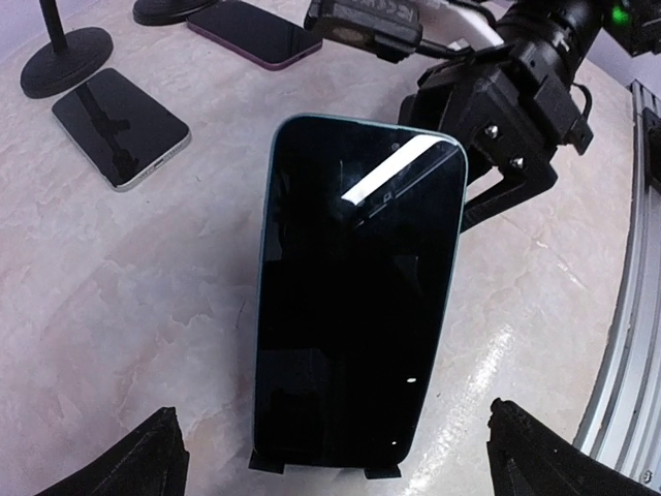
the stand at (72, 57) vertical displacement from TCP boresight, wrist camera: 14 cm up.
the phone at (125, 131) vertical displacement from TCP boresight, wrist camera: 6 cm up.
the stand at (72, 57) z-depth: 27 cm.
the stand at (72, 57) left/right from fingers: 26 cm left.
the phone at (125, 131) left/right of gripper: Left.
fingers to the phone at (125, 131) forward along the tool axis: 19 cm.
